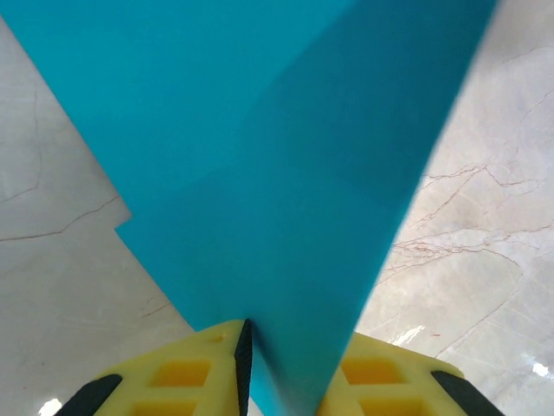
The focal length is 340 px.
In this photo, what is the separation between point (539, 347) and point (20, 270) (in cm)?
23.9

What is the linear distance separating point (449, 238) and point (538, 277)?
76 mm

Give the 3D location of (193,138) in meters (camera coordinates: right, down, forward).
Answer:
(-0.021, -0.019, 0.090)

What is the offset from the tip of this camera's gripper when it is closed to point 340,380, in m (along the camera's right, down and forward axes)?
(0.011, -0.005, -0.033)

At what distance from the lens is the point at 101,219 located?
3.48 inches

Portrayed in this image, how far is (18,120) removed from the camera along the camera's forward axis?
0.259 ft

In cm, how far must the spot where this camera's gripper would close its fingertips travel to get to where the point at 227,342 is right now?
2.2

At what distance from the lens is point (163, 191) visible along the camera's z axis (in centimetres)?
9.1

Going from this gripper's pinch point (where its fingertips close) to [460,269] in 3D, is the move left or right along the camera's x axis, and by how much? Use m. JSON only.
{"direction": "right", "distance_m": 0.083}

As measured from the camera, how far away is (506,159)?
15.6cm

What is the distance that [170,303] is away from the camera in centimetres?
9.8

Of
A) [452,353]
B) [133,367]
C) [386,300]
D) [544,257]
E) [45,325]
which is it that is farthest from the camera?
[544,257]

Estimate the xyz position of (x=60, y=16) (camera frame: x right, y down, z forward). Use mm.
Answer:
(-49, -45, 78)

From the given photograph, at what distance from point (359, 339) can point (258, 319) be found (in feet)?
0.085

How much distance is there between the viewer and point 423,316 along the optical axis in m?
0.143

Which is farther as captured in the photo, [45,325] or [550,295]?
[550,295]

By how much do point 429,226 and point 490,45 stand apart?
8.2 centimetres

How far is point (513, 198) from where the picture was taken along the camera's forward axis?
0.528 feet

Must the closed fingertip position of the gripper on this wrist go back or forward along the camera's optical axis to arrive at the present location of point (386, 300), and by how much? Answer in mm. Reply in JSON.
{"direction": "forward", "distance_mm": 40}

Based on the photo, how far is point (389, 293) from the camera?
0.133 meters

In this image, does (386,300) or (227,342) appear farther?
(386,300)

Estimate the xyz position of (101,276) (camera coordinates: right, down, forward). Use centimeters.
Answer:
(-4.5, 1.8, 9.0)

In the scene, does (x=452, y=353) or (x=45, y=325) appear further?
(x=452, y=353)

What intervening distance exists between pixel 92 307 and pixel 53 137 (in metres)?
0.045

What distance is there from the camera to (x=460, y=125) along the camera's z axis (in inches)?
5.52

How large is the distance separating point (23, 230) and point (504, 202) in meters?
0.186

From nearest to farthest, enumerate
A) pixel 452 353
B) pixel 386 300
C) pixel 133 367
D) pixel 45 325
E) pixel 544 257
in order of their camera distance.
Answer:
pixel 133 367 → pixel 45 325 → pixel 386 300 → pixel 452 353 → pixel 544 257
